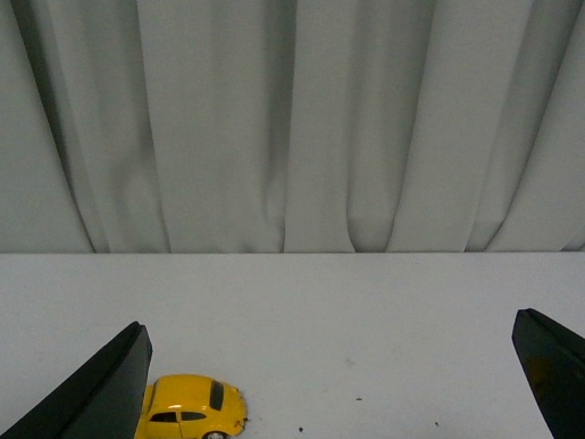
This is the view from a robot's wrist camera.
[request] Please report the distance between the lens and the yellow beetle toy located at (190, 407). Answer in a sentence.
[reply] That's 13.1 inches.
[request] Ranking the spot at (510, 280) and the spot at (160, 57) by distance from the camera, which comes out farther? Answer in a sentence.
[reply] It's the spot at (510, 280).
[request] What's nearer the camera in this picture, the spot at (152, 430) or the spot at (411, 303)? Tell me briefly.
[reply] the spot at (152, 430)
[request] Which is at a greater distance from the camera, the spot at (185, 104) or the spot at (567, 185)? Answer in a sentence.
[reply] The spot at (567, 185) sits farther back.
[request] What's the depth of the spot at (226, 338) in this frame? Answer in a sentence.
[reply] The camera is 17.8 inches from the spot at (226, 338).
